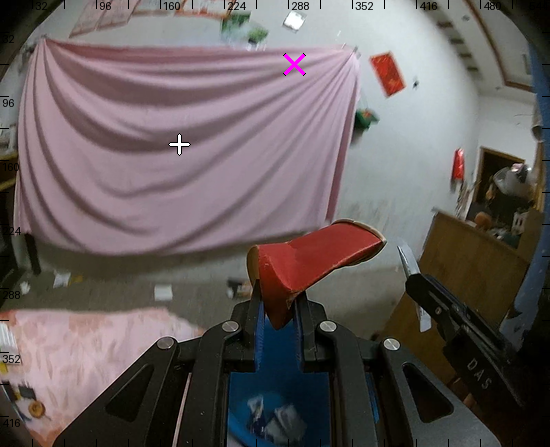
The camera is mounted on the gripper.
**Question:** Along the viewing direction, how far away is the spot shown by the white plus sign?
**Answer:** 0.764 metres.

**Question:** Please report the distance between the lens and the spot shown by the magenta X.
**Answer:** 0.787 metres.

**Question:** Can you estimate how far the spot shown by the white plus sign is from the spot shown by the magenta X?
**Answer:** 0.670 metres.

